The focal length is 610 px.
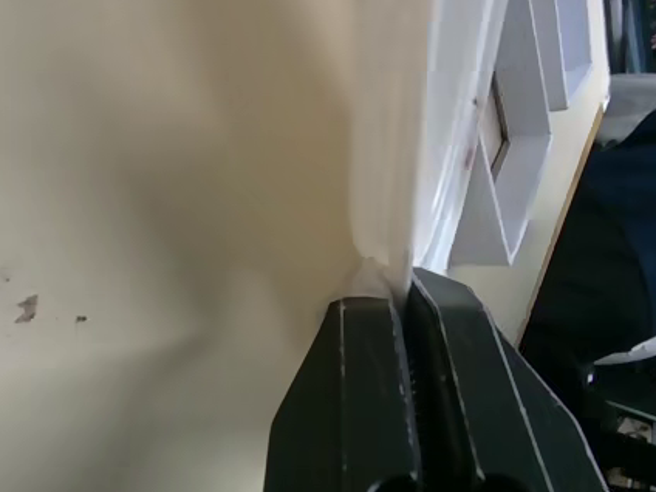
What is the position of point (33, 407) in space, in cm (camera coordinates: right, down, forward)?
(-3.6, 2.0, 7.5)

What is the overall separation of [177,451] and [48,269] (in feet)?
0.111

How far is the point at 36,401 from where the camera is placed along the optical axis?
0.246 ft

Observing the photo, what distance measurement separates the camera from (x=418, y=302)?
0.263 ft

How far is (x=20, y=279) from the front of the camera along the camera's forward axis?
2.90 inches

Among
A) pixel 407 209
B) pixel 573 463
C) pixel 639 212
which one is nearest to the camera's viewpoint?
pixel 573 463

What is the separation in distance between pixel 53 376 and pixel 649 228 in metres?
0.936

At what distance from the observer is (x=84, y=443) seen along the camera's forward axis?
79 mm

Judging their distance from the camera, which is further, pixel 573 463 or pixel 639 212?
pixel 639 212

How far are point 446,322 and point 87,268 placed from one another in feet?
0.154

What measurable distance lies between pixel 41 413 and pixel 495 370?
0.055 m

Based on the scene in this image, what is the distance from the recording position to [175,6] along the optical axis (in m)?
0.092

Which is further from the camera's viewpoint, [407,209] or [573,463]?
[407,209]

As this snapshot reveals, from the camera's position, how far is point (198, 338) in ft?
0.310

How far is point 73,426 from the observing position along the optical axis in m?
0.078

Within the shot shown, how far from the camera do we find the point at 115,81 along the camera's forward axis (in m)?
0.084

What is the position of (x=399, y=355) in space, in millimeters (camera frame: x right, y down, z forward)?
(8, 12, 70)

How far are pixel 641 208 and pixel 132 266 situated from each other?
0.921 meters

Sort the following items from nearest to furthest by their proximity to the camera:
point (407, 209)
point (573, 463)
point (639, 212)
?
1. point (573, 463)
2. point (407, 209)
3. point (639, 212)

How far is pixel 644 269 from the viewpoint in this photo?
0.873m

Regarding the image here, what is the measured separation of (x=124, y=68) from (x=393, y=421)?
0.196 ft

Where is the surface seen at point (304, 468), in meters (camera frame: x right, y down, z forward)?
(-0.002, 0.022, 0.060)
